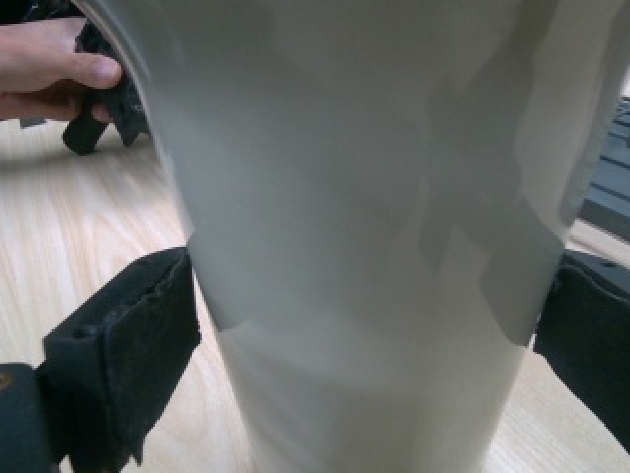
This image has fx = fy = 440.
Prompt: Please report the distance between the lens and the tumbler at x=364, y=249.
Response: 5.4 cm

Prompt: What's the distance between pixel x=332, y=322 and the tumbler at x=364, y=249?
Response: 1.4 cm

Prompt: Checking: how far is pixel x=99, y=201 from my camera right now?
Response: 29.2 cm

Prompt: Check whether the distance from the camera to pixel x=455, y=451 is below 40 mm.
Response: Nope

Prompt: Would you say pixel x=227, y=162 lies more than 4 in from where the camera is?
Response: Nope

